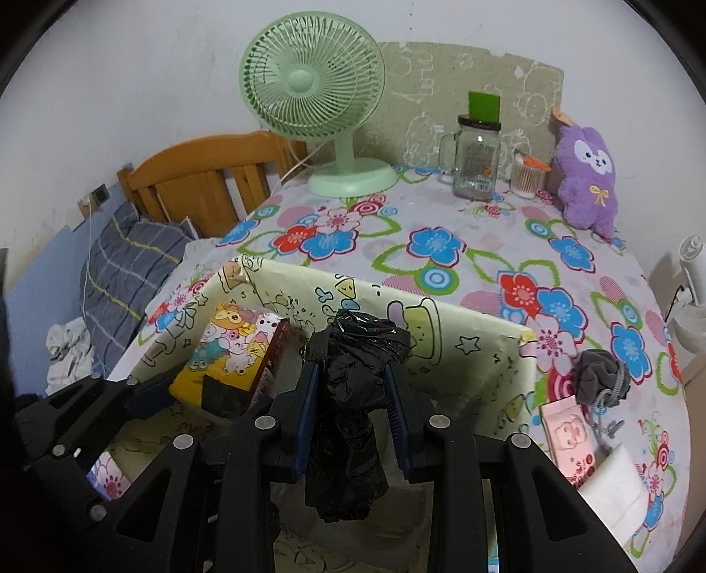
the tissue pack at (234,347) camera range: 5.4 inches
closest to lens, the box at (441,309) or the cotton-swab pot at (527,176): the box
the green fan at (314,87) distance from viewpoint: 10.8 inches
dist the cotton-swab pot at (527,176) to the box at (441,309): 17.2 inches
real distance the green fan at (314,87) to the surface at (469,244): 11.6 inches
